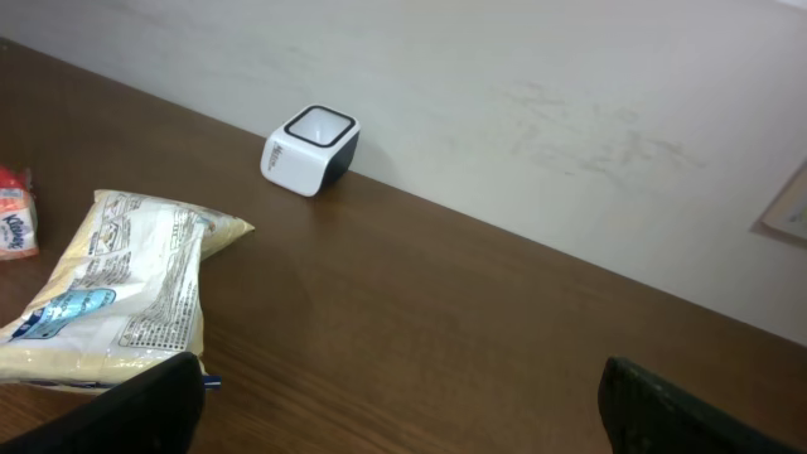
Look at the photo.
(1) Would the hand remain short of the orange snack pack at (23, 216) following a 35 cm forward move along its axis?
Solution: nope
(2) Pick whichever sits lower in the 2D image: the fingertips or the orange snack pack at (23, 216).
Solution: the fingertips
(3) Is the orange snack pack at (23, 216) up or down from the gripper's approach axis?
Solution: down
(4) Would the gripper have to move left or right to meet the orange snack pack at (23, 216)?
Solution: left
